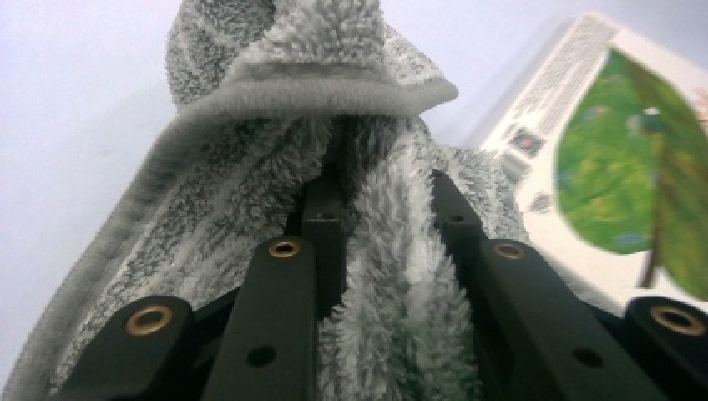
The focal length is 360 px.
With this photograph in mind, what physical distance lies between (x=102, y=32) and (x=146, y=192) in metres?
0.18

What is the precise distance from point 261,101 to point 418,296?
0.174 ft

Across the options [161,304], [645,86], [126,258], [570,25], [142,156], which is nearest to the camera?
[161,304]

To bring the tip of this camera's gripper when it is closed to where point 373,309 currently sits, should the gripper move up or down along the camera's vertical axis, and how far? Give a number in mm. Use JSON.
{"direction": "down", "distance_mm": 21}

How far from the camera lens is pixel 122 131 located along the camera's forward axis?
0.18m

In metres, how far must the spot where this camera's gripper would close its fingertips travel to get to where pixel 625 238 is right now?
0.13

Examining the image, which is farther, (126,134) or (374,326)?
(126,134)

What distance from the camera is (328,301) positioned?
0.258 feet

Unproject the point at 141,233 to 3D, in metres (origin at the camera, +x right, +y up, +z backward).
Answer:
(-0.058, -0.009, -0.098)

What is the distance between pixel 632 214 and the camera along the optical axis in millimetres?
171

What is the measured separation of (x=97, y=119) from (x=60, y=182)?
0.123 ft

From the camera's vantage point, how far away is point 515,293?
62 mm

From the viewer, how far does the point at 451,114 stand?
0.677 feet

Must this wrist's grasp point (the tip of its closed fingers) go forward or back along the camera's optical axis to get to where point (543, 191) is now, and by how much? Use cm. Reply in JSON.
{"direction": "forward", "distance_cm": 6.2}

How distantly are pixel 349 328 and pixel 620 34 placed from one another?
0.27 m

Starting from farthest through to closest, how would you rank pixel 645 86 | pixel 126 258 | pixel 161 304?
pixel 645 86 > pixel 126 258 > pixel 161 304

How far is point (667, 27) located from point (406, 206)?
0.30 metres

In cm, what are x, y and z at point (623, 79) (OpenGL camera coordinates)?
(16.1, 7.2, -21.4)

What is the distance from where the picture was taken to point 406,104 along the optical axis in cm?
8.8

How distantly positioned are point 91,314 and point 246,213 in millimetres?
49

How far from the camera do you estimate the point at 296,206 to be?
9.8 cm

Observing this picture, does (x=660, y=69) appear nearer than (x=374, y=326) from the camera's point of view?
No

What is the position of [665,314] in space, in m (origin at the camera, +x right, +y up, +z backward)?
(0.053, -0.020, -0.062)

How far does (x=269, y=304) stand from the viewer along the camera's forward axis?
0.198 ft

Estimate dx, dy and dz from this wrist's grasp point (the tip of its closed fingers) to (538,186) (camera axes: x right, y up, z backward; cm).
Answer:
(7.9, 0.9, -6.3)

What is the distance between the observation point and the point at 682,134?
0.651ft

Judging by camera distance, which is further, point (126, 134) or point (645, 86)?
point (645, 86)
